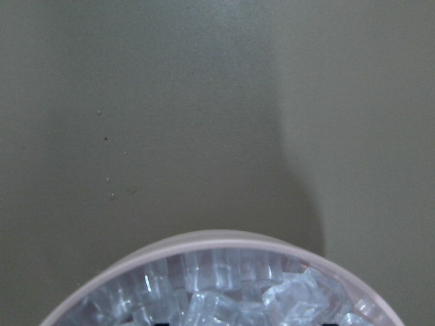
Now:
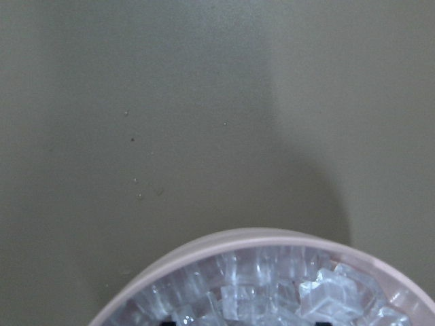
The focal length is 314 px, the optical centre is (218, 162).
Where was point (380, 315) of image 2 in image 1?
[349, 322]
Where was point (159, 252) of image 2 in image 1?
[131, 253]
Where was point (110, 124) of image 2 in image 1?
[83, 122]
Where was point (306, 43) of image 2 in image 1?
[282, 45]
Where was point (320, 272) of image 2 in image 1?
[287, 276]
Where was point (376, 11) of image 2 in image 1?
[353, 14]
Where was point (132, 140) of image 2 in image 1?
[105, 139]
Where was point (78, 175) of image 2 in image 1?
[50, 173]
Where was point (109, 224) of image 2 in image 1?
[81, 223]
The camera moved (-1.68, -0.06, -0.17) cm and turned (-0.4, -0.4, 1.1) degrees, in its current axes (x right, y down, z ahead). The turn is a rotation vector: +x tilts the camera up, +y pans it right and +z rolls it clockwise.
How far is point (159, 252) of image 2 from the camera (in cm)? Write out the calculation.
In image 1: (131, 253)
Lens distortion: small
With the camera's turn undone = (131, 253) rotated by (0.4, 0.4, -1.1) degrees = (135, 252)
Shift in x = 135 − 159 = -24 px
Pixels from centre = 135 − 218 = -83 px
Depth = (focal length × move right − pixels from centre × move ahead) ÷ shift = (314 × (-1.68) − (-83) × (-0.17)) ÷ (-24) = (-527.52 − 14.11) ÷ (-24) = -541.63 ÷ (-24) = 22.6 cm
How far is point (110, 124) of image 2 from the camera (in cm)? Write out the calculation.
In image 1: (83, 122)
Lens distortion: small
With the camera's turn undone = (83, 122) rotated by (0.4, 0.4, -1.1) degrees = (85, 122)
Shift in x = 85 − 110 = -25 px
Pixels from centre = 85 − 218 = -133 px
Depth = (focal length × move right − pixels from centre × move ahead) ÷ shift = (314 × (-1.68) − (-133) × (-0.17)) ÷ (-25) = (-527.52 − 22.61) ÷ (-25) = -550.13 ÷ (-25) = 22.0 cm
